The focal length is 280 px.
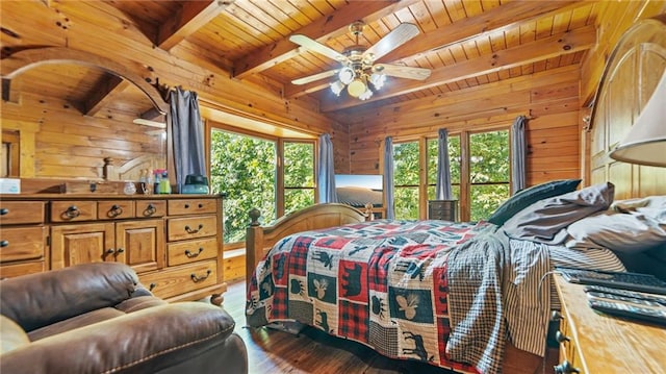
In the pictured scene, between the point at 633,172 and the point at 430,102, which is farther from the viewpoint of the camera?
the point at 430,102

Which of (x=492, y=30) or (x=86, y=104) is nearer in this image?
(x=86, y=104)

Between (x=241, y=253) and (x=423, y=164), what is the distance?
10.5ft

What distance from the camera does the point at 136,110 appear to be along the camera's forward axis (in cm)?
237

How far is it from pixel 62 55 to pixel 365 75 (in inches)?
90.6

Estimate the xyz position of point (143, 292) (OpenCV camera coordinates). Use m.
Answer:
(-0.85, 0.47, 1.26)

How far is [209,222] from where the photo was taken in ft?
7.83

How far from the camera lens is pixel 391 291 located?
4.88ft

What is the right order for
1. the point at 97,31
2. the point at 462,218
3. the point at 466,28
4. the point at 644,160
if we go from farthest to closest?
the point at 462,218 → the point at 466,28 → the point at 97,31 → the point at 644,160

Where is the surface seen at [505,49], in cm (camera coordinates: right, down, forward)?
(203, -162, 330)

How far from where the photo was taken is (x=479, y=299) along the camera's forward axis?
4.17 ft

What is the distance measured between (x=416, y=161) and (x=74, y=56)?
4.42 metres

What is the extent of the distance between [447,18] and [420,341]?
2.80 metres

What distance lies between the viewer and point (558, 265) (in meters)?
1.18

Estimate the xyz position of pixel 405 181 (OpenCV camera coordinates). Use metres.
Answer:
(1.29, -0.09, 4.99)

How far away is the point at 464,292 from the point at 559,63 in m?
3.83

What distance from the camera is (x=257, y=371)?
1596mm

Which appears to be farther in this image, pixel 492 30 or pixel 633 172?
pixel 492 30

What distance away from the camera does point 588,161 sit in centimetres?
319

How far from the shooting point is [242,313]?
7.98 feet

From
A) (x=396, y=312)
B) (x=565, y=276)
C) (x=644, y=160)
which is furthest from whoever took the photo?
(x=396, y=312)

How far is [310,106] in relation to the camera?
4691mm

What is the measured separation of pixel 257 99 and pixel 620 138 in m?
3.57
